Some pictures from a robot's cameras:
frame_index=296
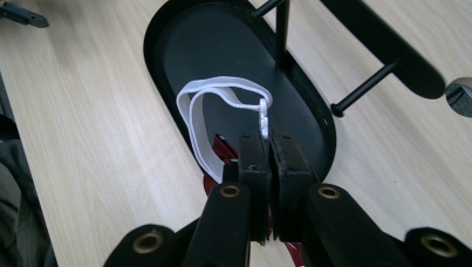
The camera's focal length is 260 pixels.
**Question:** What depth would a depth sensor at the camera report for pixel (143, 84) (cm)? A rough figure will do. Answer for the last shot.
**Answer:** 34 cm.

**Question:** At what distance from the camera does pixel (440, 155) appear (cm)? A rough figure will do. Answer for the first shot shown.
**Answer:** 28 cm.

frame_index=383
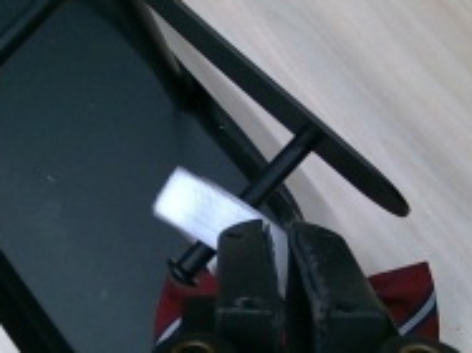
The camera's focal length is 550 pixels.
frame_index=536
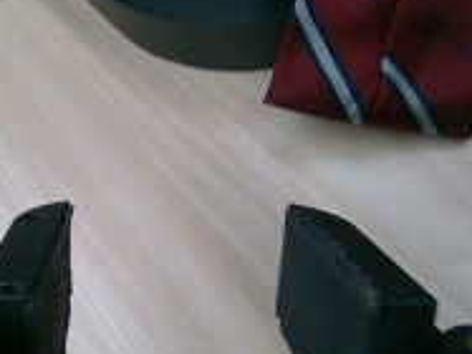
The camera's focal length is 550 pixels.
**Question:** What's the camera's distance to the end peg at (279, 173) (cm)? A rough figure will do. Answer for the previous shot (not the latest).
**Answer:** 10 cm.

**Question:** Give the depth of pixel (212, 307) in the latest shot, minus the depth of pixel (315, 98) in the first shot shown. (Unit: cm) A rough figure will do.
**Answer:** -12 cm.

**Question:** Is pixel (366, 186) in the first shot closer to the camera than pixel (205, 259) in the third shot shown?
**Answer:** Nope.

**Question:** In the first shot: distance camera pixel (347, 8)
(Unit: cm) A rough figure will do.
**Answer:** 13 cm.

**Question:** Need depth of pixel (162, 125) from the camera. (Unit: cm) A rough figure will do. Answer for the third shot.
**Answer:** 21 cm.

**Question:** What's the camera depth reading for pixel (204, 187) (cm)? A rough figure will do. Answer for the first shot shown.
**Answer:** 30 cm.

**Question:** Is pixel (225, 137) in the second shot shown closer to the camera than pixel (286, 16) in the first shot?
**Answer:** Nope.

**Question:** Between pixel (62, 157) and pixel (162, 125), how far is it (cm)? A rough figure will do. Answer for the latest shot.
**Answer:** 4 cm.

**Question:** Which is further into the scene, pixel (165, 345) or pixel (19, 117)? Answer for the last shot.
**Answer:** Pixel (19, 117).

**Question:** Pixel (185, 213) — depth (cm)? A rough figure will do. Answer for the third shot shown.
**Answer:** 19 cm.

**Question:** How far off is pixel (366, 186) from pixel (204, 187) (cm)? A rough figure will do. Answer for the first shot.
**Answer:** 18 cm.

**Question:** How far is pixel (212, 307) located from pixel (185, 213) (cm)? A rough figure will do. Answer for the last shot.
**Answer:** 3 cm.

